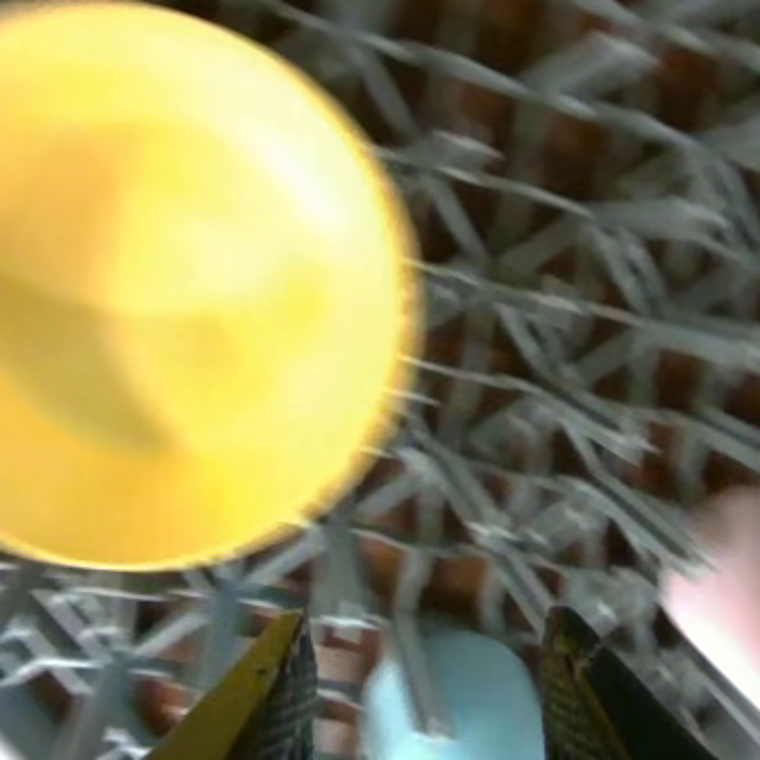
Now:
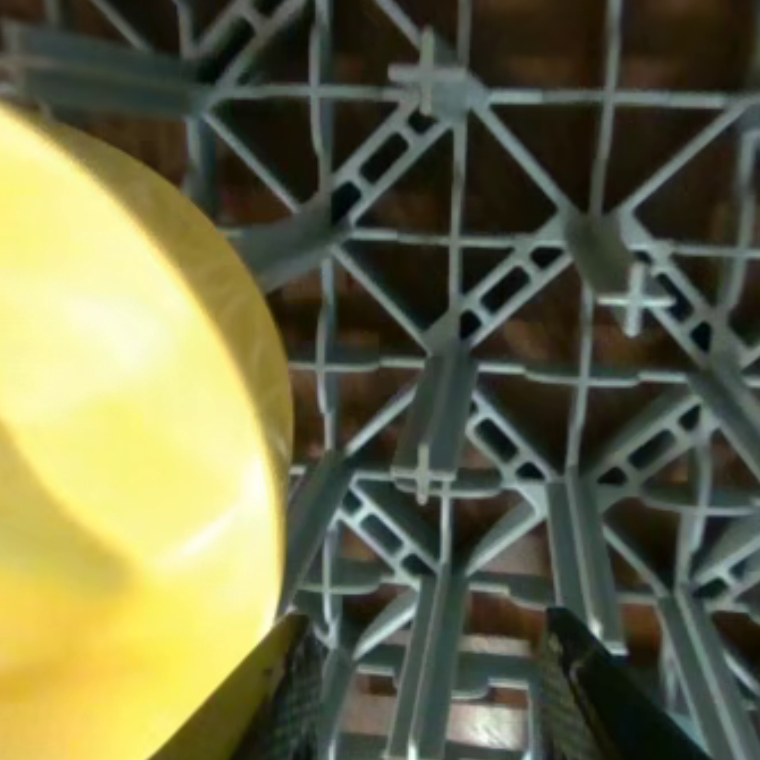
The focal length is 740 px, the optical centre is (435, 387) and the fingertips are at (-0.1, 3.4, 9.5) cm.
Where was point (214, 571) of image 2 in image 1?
[246, 451]
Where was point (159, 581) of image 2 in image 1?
[195, 451]
